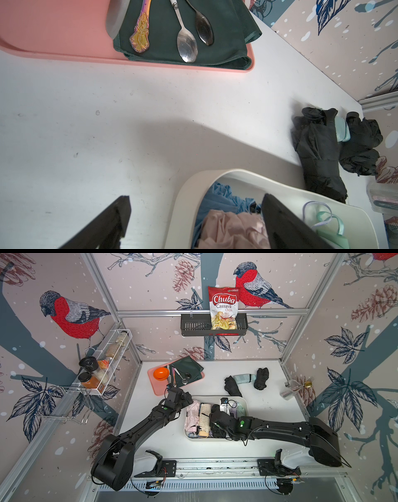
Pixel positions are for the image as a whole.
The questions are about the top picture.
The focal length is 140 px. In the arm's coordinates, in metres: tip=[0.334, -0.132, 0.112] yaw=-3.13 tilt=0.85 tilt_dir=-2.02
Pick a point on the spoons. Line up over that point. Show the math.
Spoons: pixel (187, 47)
Spot straight below the gripper: (162, 182)
Gap right in the picture ≈ 0.026 m
Gap up in the picture ≈ 0.196 m
Picture right, in the arm's axes = (cos(yaw), sin(yaw)) = (cos(-3.13), sin(-3.13)) = (-1.000, -0.012)
Picture up, in the arm's axes = (-sin(yaw), cos(yaw)) = (0.012, -1.000)
Move = gap right · picture right + gap up · picture up = 0.026 · (-1.000, -0.012) + 0.196 · (0.012, -1.000) = (-0.024, -0.196) m
Goal = tip + move = (0.334, -0.132) + (-0.024, -0.196) = (0.310, -0.328) m
Length of the move = √((-0.024)² + (-0.196)²) = 0.197 m
Lined up before the move (within 0.02 m)? 0.197 ≥ 0.02, so no
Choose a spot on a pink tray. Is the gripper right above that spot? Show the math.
Pink tray: pixel (53, 27)
Spot straight below the gripper: (162, 182)
Gap right in the picture ≈ -0.138 m
Gap up in the picture ≈ 0.166 m
Picture right, in the arm's axes = (cos(yaw), sin(yaw)) = (cos(-3.13), sin(-3.13)) = (-1.000, -0.012)
Picture up, in the arm's axes = (-sin(yaw), cos(yaw)) = (0.012, -1.000)
Move = gap right · picture right + gap up · picture up = -0.138 · (-1.000, -0.012) + 0.166 · (0.012, -1.000) = (0.140, -0.164) m
Goal = tip + move = (0.334, -0.132) + (0.140, -0.164) = (0.474, -0.296) m
Length of the move = √(0.140² + (-0.164)²) = 0.216 m
Lined up (within 0.02 m)? 0.216 ≥ 0.02, so no
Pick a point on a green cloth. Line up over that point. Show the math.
Green cloth: pixel (225, 26)
Spot straight below the gripper: (162, 182)
Gap right in the picture ≈ 0.103 m
Gap up in the picture ≈ 0.266 m
Picture right, in the arm's axes = (cos(yaw), sin(yaw)) = (cos(-3.13), sin(-3.13)) = (-1.000, -0.012)
Picture up, in the arm's axes = (-sin(yaw), cos(yaw)) = (0.012, -1.000)
Move = gap right · picture right + gap up · picture up = 0.103 · (-1.000, -0.012) + 0.266 · (0.012, -1.000) = (-0.100, -0.267) m
Goal = tip + move = (0.334, -0.132) + (-0.100, -0.267) = (0.234, -0.399) m
Length of the move = √((-0.100)² + (-0.267)²) = 0.285 m
Lined up before the move (within 0.02 m)? 0.285 ≥ 0.02, so no
